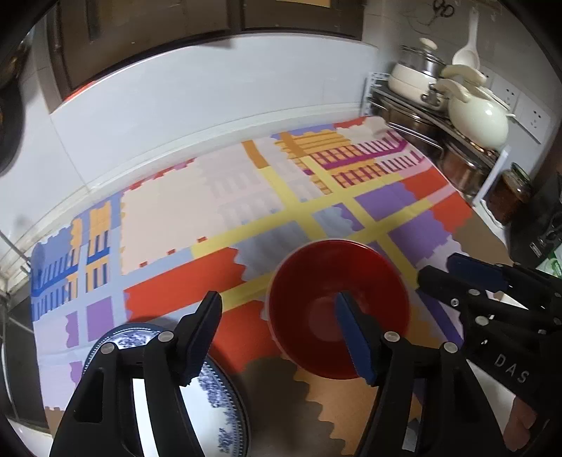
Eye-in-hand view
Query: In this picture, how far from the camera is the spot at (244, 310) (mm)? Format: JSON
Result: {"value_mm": 228}
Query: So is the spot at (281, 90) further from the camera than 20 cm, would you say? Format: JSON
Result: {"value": true}
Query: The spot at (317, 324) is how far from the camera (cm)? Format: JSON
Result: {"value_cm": 18.7}
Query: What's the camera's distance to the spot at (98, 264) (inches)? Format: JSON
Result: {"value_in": 10.1}
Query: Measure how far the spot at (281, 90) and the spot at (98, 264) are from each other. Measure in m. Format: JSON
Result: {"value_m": 0.474}
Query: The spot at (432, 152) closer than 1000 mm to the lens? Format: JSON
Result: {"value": true}
